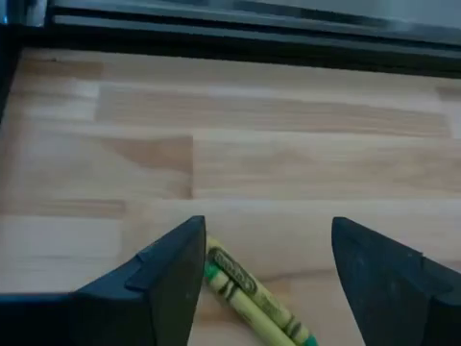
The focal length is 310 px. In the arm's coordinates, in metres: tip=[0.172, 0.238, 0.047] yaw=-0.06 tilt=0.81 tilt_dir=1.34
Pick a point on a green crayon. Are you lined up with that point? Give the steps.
Green crayon: at (249, 292)
Spot straight below the gripper: (242, 259)
Gap right in the picture ≈ 0.003 m
Gap up in the picture ≈ -0.017 m
Picture right, in the arm's axes = (cos(yaw), sin(yaw)) = (cos(-0.06), sin(-0.06)) = (0.998, -0.060)
Picture up, in the arm's axes = (-sin(yaw), cos(yaw)) = (0.060, 0.998)
Move = gap right × picture right + gap up × picture up = 0.003 × (0.998, -0.060) + (-0.017) × (0.060, 0.998) = (0.002, -0.017) m
Goal = tip + move = (0.172, 0.238) + (0.002, -0.017) = (0.174, 0.221) m
Length of the move = √(0.002² + (-0.017)²) = 0.017 m
Lined up (within 0.02 m)? 0.017 < 0.02, so yes
